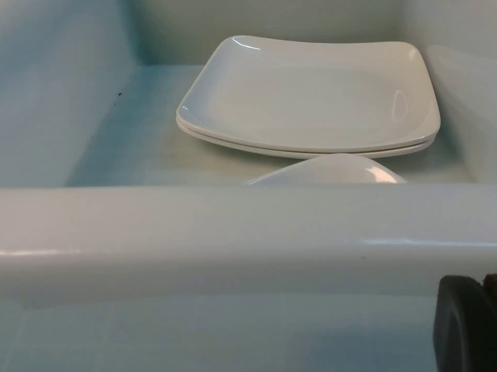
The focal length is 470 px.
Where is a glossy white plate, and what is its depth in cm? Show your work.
Position in the image: (289, 96)
Opposite edges: (188, 90), (435, 100)
Size in the image = √((435 − 188)² + (100 − 90)²) = 247 px
True size ≈ 23.0 cm
Depth = focal length × true size / size in the image = 470 × 23.0 / 247 = 43.8 cm
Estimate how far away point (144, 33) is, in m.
0.56
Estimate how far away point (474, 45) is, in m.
0.40
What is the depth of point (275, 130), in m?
0.41
